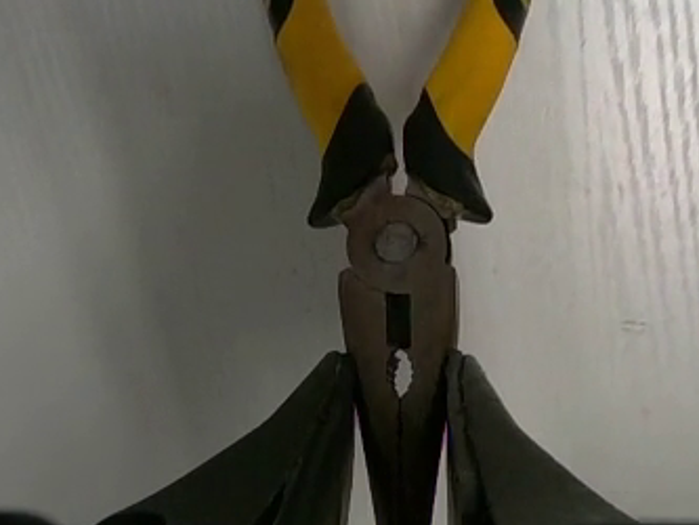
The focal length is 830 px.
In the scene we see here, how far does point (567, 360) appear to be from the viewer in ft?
0.705

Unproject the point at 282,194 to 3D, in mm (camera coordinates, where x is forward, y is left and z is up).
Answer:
(214, 17, 17)

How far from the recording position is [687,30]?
0.187 meters

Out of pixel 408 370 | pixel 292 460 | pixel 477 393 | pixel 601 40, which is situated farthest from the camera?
pixel 601 40

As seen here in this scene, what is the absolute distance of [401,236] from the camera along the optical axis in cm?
14.2

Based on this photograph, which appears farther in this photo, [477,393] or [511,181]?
[511,181]

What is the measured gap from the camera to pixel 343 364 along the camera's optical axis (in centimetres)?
13.5

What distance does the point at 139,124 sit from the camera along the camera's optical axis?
214 mm

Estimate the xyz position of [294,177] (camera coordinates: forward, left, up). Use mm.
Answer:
(212, 13, 21)

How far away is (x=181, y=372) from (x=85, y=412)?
3.2 cm

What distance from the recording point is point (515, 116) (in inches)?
7.83

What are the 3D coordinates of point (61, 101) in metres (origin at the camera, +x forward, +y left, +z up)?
(0.215, 0.072, 0.040)

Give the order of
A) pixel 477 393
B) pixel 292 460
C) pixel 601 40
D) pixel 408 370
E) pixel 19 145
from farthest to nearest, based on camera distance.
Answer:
1. pixel 19 145
2. pixel 601 40
3. pixel 408 370
4. pixel 477 393
5. pixel 292 460

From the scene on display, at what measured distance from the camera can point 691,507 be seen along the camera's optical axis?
0.222 metres

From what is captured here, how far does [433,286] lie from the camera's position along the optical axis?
0.142 meters

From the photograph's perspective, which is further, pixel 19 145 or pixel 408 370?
pixel 19 145

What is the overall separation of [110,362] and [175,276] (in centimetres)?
3.3

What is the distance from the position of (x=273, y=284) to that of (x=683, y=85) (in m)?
0.115

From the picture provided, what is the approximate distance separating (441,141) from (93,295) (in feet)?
0.406

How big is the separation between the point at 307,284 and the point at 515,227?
0.057 meters

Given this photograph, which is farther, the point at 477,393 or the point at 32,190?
the point at 32,190

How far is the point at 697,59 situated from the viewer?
18.8 cm

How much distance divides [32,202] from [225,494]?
0.162 metres
